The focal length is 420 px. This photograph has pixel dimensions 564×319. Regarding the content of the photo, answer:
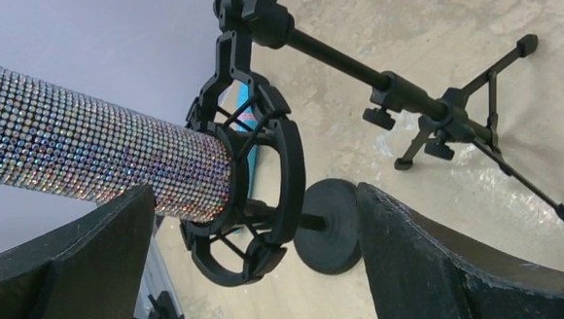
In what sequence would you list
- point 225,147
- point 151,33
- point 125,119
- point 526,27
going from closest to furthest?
point 125,119 < point 225,147 < point 526,27 < point 151,33

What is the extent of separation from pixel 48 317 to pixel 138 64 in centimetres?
68.9

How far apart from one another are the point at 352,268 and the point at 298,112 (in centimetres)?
23.0

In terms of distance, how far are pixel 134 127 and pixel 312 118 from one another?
42.8 centimetres

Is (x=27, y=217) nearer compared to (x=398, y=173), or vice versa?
(x=398, y=173)

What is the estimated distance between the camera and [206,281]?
0.668 metres

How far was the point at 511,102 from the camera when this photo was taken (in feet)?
1.253

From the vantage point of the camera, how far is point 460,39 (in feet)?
1.420

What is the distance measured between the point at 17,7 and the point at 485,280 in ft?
2.284

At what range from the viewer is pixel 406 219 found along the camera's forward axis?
10.8 cm

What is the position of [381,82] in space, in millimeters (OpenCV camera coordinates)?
(63, -50, 272)

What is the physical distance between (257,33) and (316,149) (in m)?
0.358

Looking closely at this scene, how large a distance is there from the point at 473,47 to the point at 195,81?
495 mm

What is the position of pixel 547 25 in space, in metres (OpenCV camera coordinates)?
(0.230, -0.116, 0.373)

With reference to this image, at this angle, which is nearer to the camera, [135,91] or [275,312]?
[275,312]

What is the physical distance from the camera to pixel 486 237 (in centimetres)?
37.5

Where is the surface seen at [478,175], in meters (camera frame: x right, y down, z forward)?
(0.176, 0.014, 0.391)

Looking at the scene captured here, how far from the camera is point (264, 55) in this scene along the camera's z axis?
68.9 centimetres

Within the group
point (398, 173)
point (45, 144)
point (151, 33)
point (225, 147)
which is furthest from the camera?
point (151, 33)

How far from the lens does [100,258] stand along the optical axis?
9.8 centimetres

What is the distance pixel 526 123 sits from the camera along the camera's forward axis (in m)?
0.369

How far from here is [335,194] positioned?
0.489 metres

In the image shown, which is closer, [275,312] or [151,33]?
[275,312]
